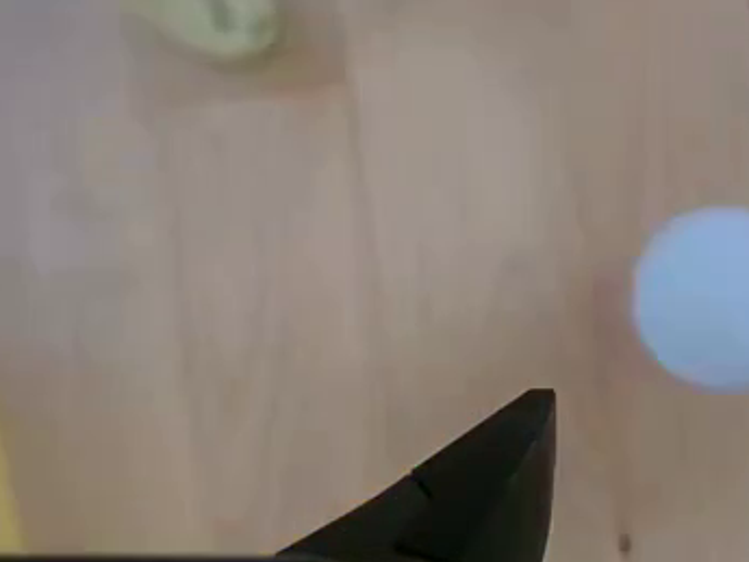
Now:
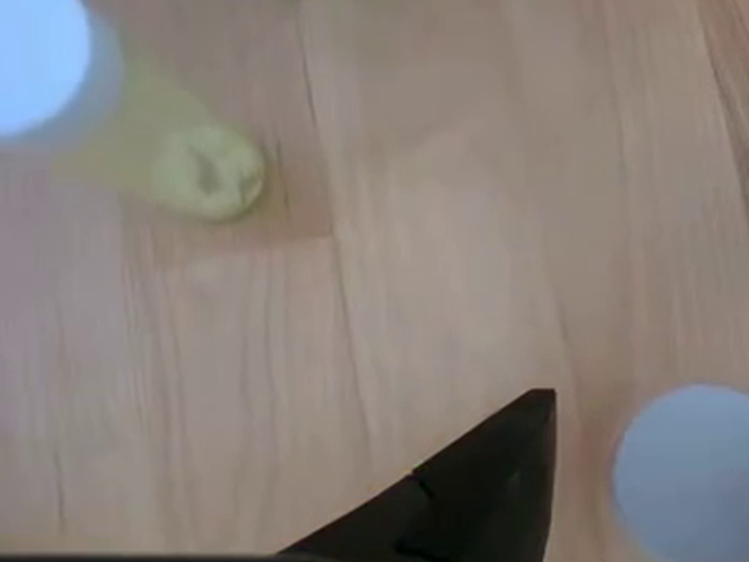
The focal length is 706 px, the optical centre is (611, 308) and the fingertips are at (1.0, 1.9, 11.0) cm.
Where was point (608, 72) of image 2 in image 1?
out of view
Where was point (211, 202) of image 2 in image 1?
[224, 42]
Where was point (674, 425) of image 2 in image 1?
[700, 253]
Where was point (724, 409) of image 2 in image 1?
[741, 230]
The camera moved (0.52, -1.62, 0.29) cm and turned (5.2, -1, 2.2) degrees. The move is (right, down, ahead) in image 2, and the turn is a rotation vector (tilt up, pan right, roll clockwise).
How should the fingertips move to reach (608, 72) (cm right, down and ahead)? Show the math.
Same point in image 1: out of view, so can't triangulate
Depth by eye: about 16.9 cm
Right of the camera = (x - centre x) * depth / focal length = (608 - 611) * 16.9 / 706 = -0.1 cm
Down from the camera = (y - centre y) * depth / focal length = (72 - 308) * 16.9 / 706 = -5.6 cm
From the fingertips = (right, down, depth) - fingertips = (-0.1, -5.6, 16.9) - (1.0, 1.9, 11.0) = (-1.1, -7.5, 5.9) cm
Between the fingers? no
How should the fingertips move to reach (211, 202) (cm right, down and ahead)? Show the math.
Same point in image 1: (224, 42)
Lens distortion: small
Without the rotation = (224, 42) rotated by (-5.2, 1, -2.2) degrees = (242, 129)
Parallax in y = 129 - 202 = -73 px
Pixels from centre = 129 - 308 = -179 px
Depth = (focal length * move down - pixels from centre * move ahead) / parallax = (706 * (-1.62) - (-179) * 0.29) / (-73) = (-1143.72 - (-51.91)) / (-73) = -1091.81 / (-73) = 15.0 cm
Right of the camera = (x - centre x) * depth / focal length = (211 - 611) * 15.0 / 706 = -8.5 cm
Down from the camera = (y - centre y) * depth / focal length = (202 - 308) * 15.0 / 706 = -2.3 cm
From the fingertips = (right, down, depth) - fingertips = (-8.5, -2.3, 15.0) - (1.0, 1.9, 11.0) = (-9.5, -4.2, 4.0) cm
Between the fingers? no
